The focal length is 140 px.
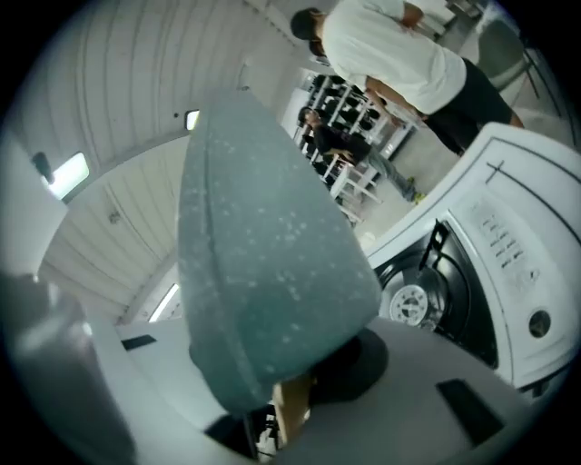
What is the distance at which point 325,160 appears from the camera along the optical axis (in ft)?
9.20

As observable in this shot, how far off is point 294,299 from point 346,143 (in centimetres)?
166.7

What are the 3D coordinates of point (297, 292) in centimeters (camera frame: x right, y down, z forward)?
(0.3, 2.8, 5.9)

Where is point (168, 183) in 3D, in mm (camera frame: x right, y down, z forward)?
(-1724, -669, 1469)

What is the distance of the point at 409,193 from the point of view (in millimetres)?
1350

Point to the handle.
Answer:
(291, 409)

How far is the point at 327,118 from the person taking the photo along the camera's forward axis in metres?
2.17

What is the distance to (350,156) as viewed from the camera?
1320 millimetres

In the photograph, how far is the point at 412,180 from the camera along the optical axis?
4.807ft

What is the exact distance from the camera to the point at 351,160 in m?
1.35

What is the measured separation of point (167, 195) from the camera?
1.55m

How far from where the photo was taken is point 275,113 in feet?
8.89
